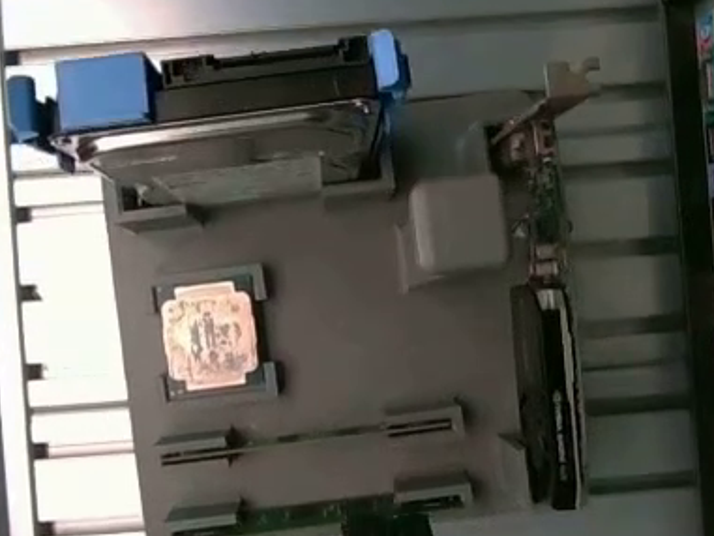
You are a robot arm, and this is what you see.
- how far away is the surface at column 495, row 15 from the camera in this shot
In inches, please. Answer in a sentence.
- The surface at column 495, row 15 appears at a camera distance of 15.0 in.
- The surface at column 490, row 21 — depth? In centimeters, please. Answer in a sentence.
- The depth of the surface at column 490, row 21 is 38.1 cm.
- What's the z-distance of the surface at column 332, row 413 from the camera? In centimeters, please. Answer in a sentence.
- Along the camera's viewing axis, the surface at column 332, row 413 is 36.0 cm out.
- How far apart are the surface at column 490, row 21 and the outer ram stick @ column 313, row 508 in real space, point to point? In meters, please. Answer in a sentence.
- Measured in 3D, the distance from the surface at column 490, row 21 to the outer ram stick @ column 313, row 508 is 0.260 m.
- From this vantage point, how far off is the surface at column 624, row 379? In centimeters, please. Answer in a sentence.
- Measured from the camera, the surface at column 624, row 379 is 37.4 cm away.
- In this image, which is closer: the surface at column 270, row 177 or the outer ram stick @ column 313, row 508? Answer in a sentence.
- Of the surface at column 270, row 177 and the outer ram stick @ column 313, row 508, the lower depth value goes to the surface at column 270, row 177.
